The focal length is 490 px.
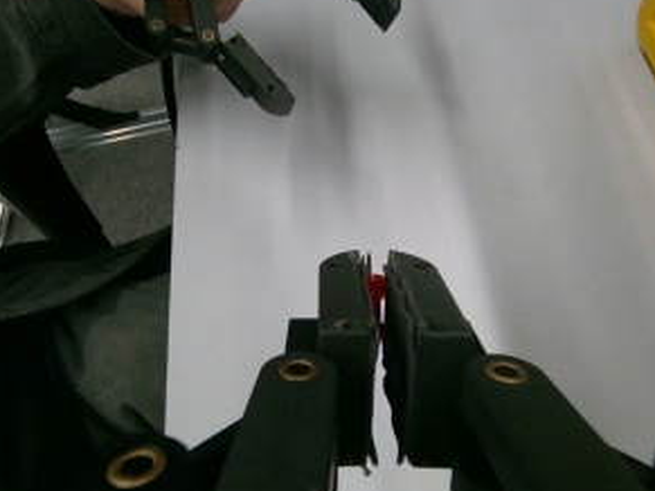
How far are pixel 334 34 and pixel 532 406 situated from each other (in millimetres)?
356

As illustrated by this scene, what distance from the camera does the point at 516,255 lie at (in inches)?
10.25

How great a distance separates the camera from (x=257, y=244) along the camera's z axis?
29.6cm

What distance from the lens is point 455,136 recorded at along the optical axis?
0.304 meters

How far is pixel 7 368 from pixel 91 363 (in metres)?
0.054

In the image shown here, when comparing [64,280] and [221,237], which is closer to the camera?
[221,237]

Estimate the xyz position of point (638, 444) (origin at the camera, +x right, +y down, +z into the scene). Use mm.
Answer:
(133, 86, 208)

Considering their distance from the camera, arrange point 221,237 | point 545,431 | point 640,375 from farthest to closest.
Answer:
1. point 221,237
2. point 640,375
3. point 545,431

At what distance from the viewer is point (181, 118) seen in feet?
1.174

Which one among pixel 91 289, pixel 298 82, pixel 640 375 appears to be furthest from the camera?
pixel 91 289

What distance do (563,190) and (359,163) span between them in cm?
12.0

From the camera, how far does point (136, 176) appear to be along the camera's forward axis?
3.881ft

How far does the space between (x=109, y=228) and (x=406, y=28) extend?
95.8 cm

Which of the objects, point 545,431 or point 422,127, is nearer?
point 545,431

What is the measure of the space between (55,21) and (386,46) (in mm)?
212

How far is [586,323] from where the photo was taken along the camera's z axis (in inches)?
9.31

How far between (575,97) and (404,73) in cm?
10.9

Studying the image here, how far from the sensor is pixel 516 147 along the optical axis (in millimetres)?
292

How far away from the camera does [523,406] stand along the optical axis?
0.062 metres

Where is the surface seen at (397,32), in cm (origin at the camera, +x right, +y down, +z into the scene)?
(5.1, -15.4, 35.8)

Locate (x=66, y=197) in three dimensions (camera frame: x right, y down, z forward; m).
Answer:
(-0.270, -0.050, 0.502)

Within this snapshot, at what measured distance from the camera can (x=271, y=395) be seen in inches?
2.57
